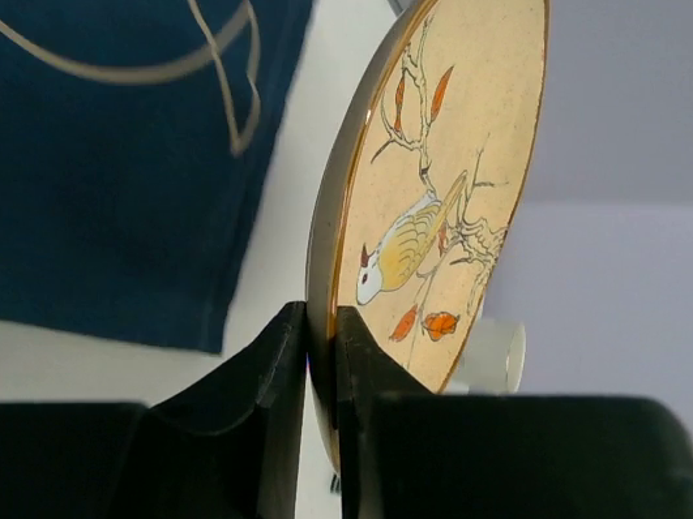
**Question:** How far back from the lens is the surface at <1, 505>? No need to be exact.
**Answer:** approx. 30 millimeters

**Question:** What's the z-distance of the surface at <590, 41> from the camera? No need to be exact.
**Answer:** approx. 526 millimeters

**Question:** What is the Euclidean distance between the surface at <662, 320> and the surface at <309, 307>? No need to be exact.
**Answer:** approx. 817 millimeters

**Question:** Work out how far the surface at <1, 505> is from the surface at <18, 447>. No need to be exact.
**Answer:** approx. 3 millimeters

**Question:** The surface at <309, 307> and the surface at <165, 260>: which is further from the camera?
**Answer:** the surface at <165, 260>

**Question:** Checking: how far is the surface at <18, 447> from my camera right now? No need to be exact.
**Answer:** approx. 32 millimeters

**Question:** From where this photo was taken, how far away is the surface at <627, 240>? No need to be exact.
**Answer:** approx. 832 millimeters

